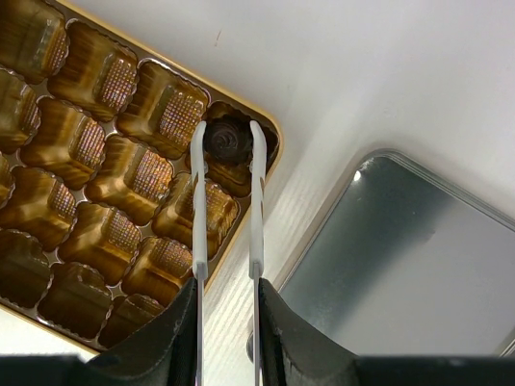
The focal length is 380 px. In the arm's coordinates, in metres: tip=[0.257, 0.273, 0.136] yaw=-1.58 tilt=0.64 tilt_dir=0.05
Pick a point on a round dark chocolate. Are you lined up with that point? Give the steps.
Round dark chocolate: pixel (227, 140)
Spot straight below the gripper: (235, 237)
Error right in the image ≈ -0.005 m
Error up in the image ≈ 0.056 m
Image right, in the arm's axes = (cos(yaw), sin(yaw)) = (cos(-1.58), sin(-1.58)) = (-0.009, -1.000)
Image up, in the arm's axes = (-sin(yaw), cos(yaw)) = (1.000, -0.009)
Move = error right × image right + error up × image up = -0.005 × (-0.009, -1.000) + 0.056 × (1.000, -0.009) = (0.056, 0.004) m
New position = tip + move = (0.257, 0.273) + (0.056, 0.004) = (0.313, 0.277) m
Distance to move = √(0.056² + 0.004²) = 0.056 m
Lined up (within 0.02 m)? 0.056 ≥ 0.02, so no
